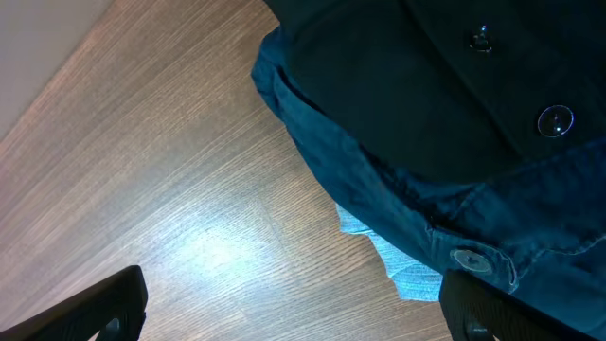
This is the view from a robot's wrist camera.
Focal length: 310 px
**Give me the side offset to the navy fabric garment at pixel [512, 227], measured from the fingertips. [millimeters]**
right: 89 mm

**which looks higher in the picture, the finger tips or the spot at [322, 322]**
the finger tips

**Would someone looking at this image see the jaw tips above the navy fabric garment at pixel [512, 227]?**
no

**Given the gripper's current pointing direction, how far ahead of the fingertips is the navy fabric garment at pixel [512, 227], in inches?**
1.4 in

